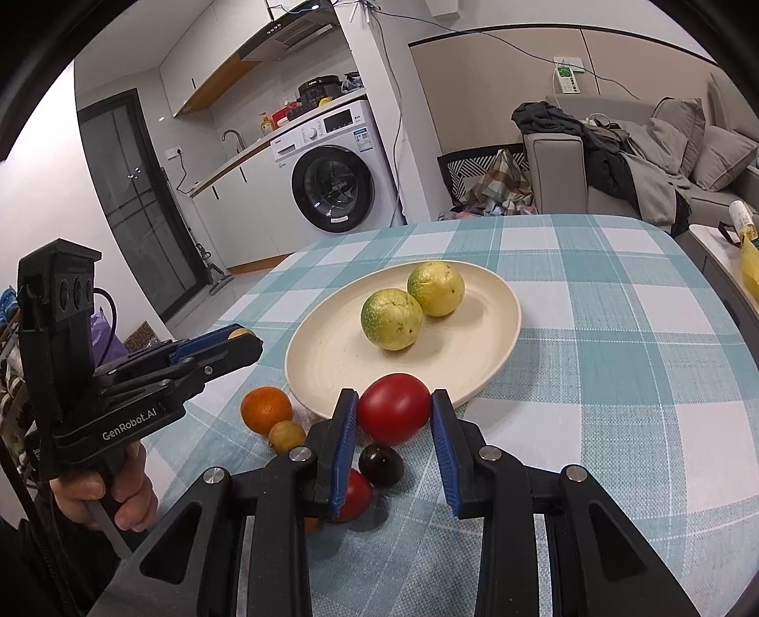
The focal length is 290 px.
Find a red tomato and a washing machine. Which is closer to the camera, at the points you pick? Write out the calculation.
Red tomato: at (396, 406), depth ≈ 11.3 cm
Washing machine: at (333, 163), depth ≈ 139.5 cm
Depths: 11.3 < 139.5
Closer: red tomato
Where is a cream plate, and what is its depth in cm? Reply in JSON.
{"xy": [459, 350], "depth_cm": 23.2}
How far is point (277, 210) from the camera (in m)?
1.75
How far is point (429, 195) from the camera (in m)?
1.47
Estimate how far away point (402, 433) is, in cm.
11.2
